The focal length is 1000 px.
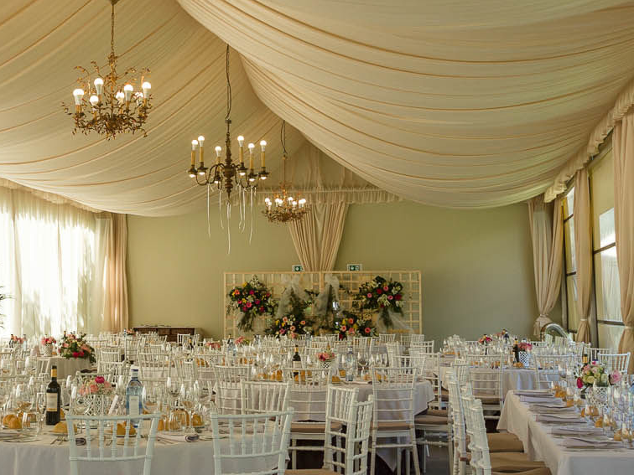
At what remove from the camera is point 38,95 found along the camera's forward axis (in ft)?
33.7

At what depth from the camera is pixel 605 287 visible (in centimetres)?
1449

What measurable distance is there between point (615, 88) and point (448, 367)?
10.7 ft

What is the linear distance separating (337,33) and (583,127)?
5525 mm

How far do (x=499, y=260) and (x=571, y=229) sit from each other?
3221 millimetres

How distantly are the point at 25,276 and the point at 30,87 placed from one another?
8.89 meters

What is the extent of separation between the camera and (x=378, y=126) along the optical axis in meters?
10.7

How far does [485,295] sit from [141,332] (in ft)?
22.4

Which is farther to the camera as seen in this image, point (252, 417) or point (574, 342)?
point (574, 342)

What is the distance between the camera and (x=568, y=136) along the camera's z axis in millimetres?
12390

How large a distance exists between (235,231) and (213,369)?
38.0 ft

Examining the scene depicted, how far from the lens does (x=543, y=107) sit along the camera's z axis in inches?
400

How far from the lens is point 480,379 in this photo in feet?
35.7

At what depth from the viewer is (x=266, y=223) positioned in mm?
20914

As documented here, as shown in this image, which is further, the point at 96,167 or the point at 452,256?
the point at 452,256

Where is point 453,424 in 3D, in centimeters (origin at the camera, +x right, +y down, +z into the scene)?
(91, 126, 721)

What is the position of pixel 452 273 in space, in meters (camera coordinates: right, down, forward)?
(2.59, 0.66, 20.11)

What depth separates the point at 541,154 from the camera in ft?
42.8

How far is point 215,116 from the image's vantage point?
14736 mm

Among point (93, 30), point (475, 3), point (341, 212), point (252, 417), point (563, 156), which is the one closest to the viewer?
point (252, 417)

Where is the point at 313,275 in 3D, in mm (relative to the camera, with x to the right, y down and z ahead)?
(-109, 706, 19891)

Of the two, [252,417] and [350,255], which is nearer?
[252,417]

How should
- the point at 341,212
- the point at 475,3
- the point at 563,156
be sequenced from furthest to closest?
the point at 341,212, the point at 563,156, the point at 475,3
